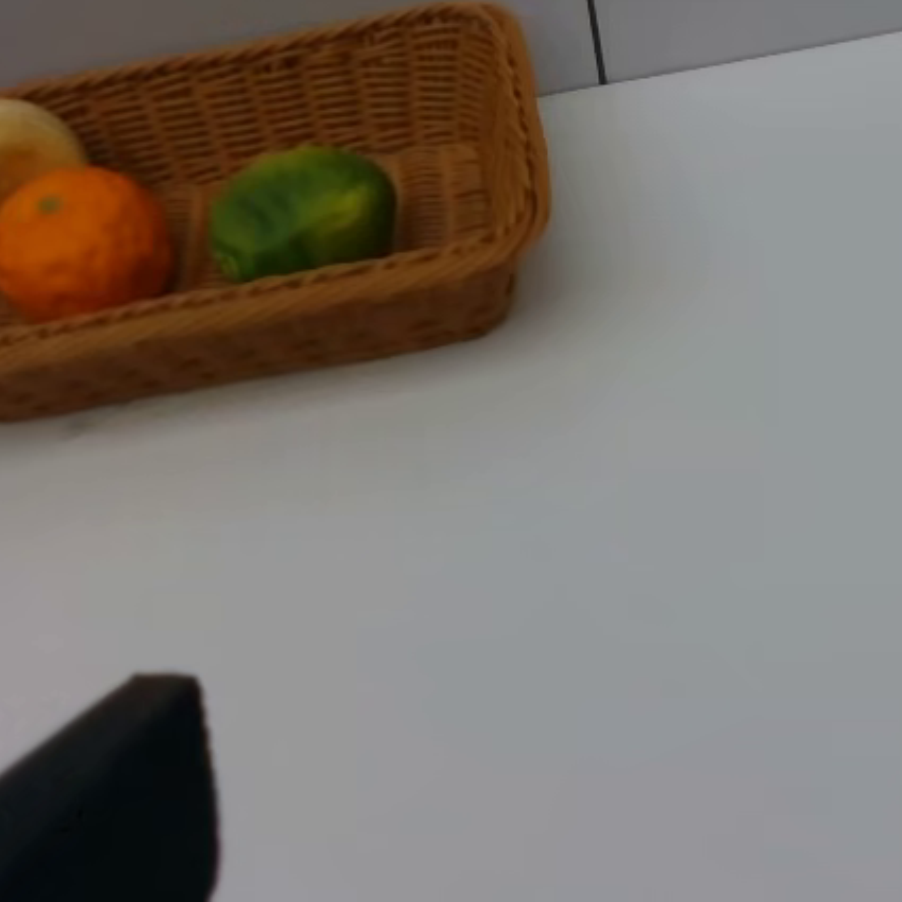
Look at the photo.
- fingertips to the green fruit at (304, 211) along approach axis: 42.0cm
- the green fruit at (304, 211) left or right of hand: left
